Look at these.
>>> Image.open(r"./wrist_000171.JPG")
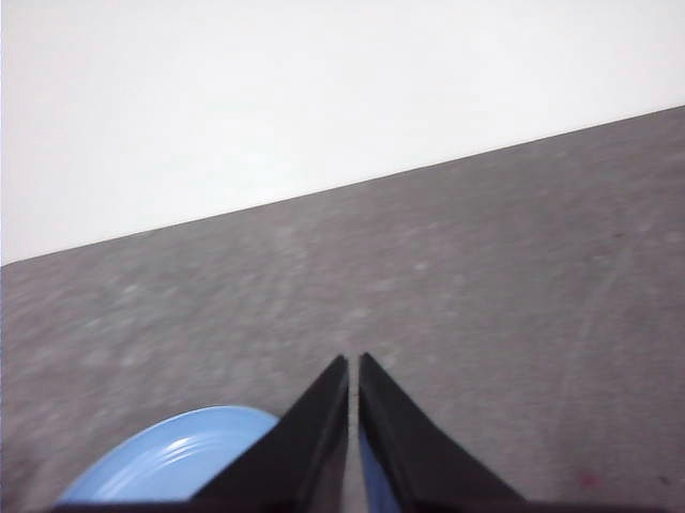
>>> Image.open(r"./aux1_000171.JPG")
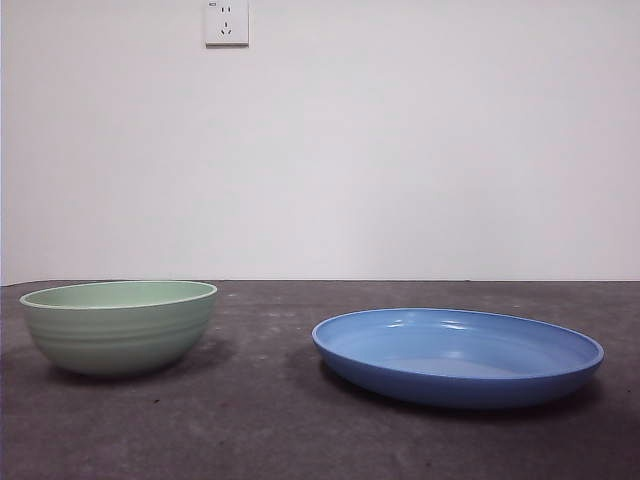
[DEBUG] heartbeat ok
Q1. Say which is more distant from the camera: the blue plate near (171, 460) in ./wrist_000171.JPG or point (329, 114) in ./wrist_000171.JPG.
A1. point (329, 114) in ./wrist_000171.JPG

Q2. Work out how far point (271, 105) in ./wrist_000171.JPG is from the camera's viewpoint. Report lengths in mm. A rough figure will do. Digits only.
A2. 708

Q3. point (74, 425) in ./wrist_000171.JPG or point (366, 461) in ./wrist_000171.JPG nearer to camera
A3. point (366, 461) in ./wrist_000171.JPG

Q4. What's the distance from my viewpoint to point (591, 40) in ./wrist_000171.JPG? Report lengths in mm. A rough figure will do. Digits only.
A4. 618

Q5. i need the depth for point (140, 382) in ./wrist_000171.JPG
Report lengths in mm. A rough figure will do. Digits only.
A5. 478

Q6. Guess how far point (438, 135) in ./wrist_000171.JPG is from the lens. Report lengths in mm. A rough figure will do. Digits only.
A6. 706

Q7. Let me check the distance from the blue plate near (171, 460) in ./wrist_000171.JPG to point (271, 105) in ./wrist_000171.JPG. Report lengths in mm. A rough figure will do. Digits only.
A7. 506

